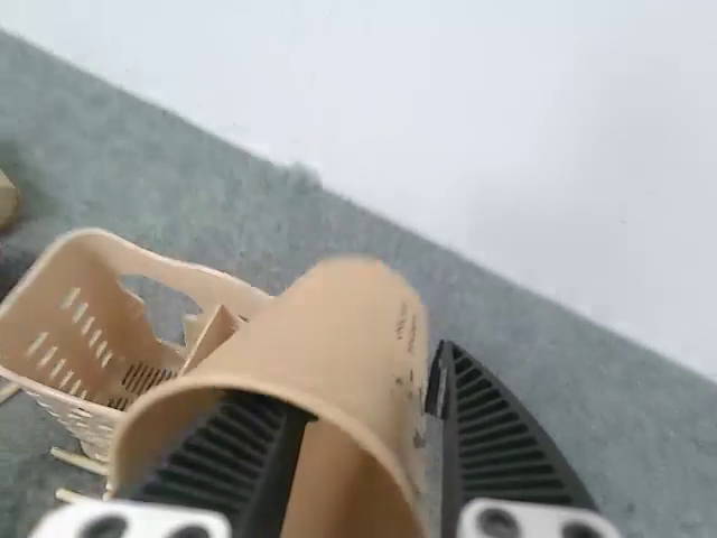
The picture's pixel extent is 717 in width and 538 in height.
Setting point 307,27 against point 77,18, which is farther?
point 77,18

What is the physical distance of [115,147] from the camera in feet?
1.517

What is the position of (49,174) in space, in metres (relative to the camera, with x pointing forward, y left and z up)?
(0.433, 0.273, 0.082)

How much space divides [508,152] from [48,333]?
33.8 centimetres

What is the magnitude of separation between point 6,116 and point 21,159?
57 millimetres

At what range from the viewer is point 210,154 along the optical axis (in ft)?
1.581

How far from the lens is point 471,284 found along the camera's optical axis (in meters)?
0.475

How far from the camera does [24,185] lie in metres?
0.422

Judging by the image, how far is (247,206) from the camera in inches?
18.06

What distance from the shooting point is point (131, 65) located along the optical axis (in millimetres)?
491

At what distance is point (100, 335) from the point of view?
0.967 feet

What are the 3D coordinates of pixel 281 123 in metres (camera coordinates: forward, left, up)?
(0.473, 0.081, 0.137)

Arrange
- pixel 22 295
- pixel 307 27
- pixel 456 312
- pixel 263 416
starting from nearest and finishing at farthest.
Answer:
1. pixel 263 416
2. pixel 22 295
3. pixel 307 27
4. pixel 456 312

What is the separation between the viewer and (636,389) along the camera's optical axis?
0.452 m

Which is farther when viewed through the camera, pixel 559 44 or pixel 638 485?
pixel 638 485

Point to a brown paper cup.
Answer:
(325,359)

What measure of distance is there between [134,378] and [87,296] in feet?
0.313

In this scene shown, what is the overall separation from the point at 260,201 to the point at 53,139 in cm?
19.0
